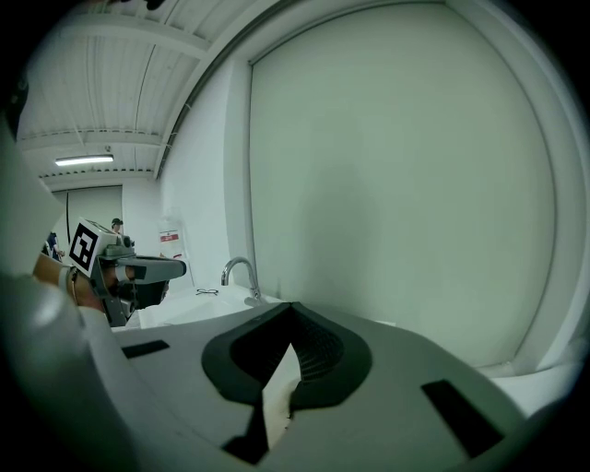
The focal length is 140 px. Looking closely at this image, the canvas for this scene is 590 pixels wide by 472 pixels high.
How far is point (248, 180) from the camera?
794 mm

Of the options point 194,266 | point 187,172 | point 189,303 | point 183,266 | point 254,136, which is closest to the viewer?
point 183,266

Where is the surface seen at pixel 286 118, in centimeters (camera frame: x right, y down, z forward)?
(-4.7, -59.6, 59.7)

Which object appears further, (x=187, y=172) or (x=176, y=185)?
(x=176, y=185)

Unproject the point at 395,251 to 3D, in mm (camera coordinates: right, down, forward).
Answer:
(350, 60, 423)

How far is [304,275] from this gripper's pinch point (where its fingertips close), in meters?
0.560

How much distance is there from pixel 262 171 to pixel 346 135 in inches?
18.30

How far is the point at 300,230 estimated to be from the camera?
629 mm

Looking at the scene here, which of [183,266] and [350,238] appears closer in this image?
[183,266]

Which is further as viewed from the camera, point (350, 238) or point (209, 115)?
point (209, 115)

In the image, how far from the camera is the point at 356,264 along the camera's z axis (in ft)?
1.664

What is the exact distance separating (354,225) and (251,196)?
23.55 inches

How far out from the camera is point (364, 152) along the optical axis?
0.438 meters

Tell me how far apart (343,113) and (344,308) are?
32.42 inches

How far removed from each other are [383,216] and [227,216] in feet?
2.380

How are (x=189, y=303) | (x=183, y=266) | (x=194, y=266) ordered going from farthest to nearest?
(x=194, y=266) → (x=189, y=303) → (x=183, y=266)

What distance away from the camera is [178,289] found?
3.796ft

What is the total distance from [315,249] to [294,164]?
0.400 metres

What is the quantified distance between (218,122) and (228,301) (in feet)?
3.548

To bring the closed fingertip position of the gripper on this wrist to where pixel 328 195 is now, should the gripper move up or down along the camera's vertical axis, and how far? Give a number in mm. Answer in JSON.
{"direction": "up", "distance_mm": 206}

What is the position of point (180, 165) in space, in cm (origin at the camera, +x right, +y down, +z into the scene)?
(-123.8, -73.8, 115.7)

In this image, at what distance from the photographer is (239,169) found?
29.46 inches

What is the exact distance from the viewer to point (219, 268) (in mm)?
809

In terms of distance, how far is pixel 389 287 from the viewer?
1.450 ft

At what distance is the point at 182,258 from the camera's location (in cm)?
127.1

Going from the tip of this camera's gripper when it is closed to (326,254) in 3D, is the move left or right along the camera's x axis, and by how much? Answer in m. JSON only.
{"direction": "right", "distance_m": 0.139}

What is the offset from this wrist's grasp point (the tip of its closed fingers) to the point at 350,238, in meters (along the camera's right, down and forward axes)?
(0.217, -0.037, 0.402)
